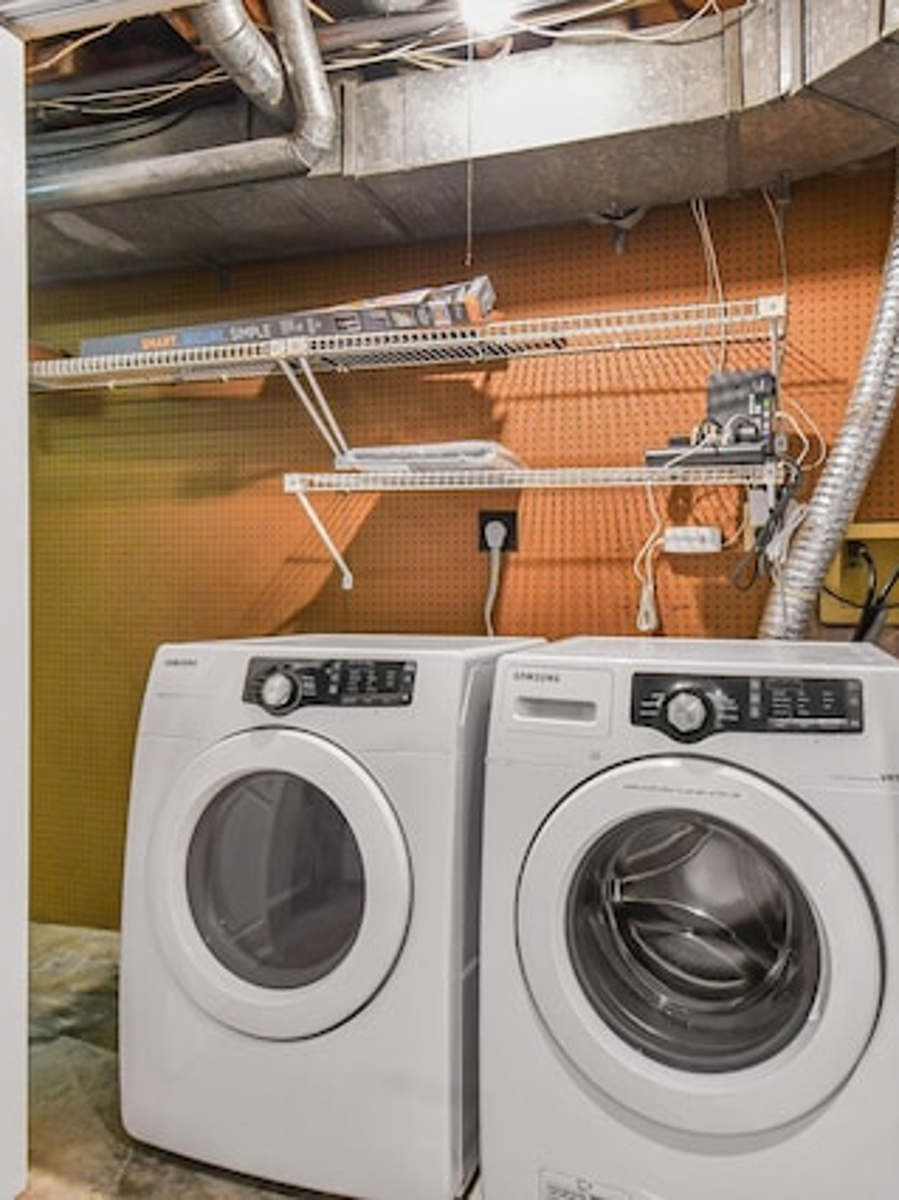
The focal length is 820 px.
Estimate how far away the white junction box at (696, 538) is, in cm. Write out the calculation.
Edge pixels: (661, 540), (724, 540)
Physical size ≈ 15.8 cm
Apparent size = 724 − 661 = 63 px
Distance from the camera = focal length × physical size ÷ apparent size = 820 × 15.8 ÷ 63 = 205.7 cm
